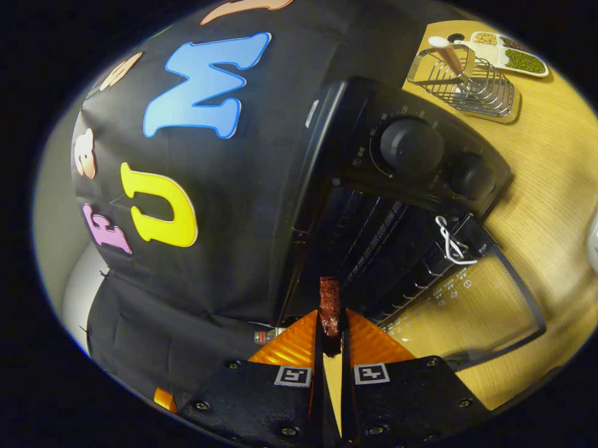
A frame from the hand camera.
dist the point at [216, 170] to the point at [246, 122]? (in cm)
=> approximately 15.1 cm
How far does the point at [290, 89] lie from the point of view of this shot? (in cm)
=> approximately 32.5 cm
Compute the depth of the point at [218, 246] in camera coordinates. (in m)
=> approximately 0.598 m
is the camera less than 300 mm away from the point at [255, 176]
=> no
